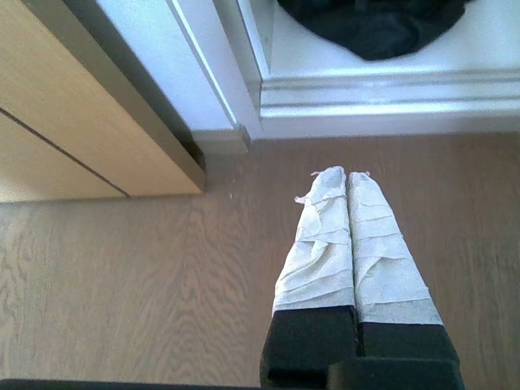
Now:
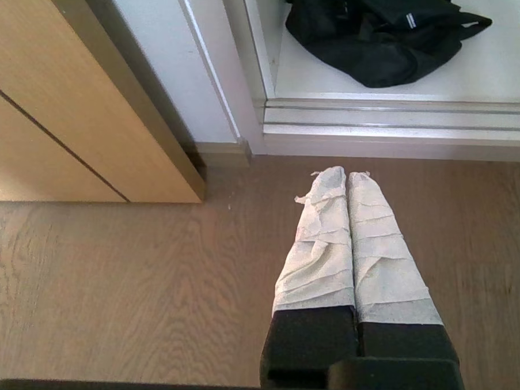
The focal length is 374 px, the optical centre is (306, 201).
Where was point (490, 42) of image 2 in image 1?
[496, 4]
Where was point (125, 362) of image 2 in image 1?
[138, 356]
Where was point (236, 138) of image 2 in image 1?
[233, 124]
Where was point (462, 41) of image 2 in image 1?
[465, 6]
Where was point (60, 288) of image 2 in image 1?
[67, 287]
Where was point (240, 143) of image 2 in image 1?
[237, 129]
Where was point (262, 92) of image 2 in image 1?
[257, 74]
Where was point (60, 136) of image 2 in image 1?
[49, 136]
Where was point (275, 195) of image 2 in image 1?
[277, 180]
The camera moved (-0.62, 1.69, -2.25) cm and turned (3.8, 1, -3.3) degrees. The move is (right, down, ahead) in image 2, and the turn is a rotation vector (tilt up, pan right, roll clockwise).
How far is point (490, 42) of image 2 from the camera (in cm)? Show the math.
Match in image 1: (496, 4)
Lens distortion: small
With the camera's turn undone = (496, 4) rotated by (-3.8, -1, 3.3) degrees = (492, 47)
Disparity in y = 47 - 42 = 5 px, too small to triangulate
Depth ≈ 83.0 cm
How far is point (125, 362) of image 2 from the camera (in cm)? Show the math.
Match in image 1: (138, 356)
Lens distortion: small
With the camera's turn undone = (138, 356) rotated by (-3.8, -1, 3.3) degrees = (115, 377)
Disparity in y = 377 - 362 = 15 px
Pixels from centre = 377 - 201 = 176 px
Depth = (focal length × move down - pixels from centre × move ahead) / disparity = (374 × 1.69 - 176 × (-2.25)) / 15 = (632.06 - (-396)) / 15 = 1028.06 / 15 = 68.5 cm
